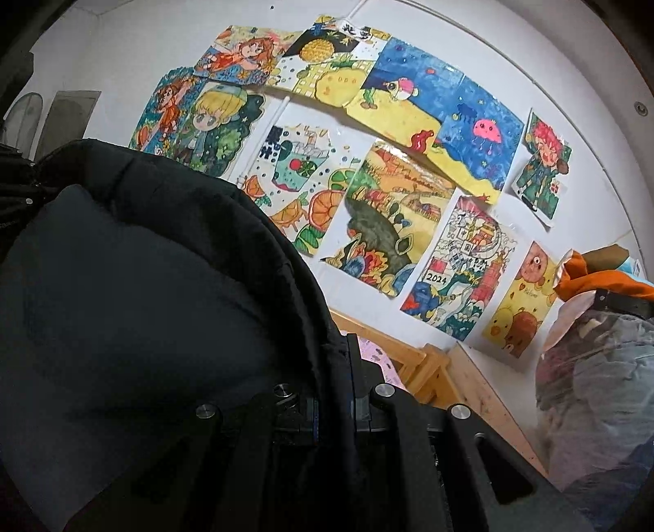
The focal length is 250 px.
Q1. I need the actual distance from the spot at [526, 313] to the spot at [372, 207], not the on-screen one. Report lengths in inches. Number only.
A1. 25

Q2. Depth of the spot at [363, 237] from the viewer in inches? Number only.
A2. 25

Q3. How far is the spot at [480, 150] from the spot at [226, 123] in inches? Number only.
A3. 29

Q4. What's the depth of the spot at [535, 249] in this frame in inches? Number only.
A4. 24

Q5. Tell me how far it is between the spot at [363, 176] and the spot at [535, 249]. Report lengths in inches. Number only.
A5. 24

